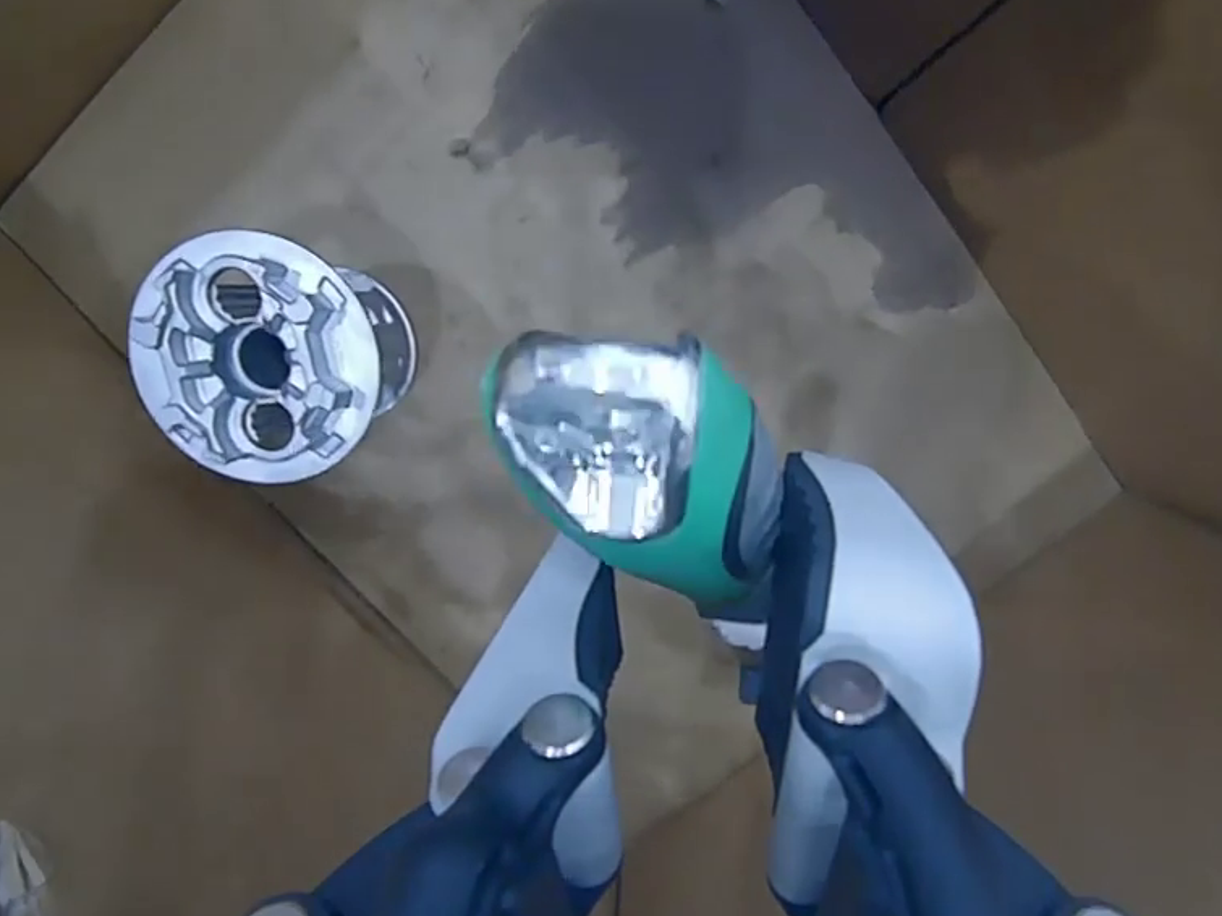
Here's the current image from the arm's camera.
Operator: narrower than 100mm, the metal hub at 263,353?
Robot: Yes
Operator: Looking at this photo, is the dark stain at 636,57 or the metal hub at 263,353 farther from where the picture was taken?
Robot: The dark stain
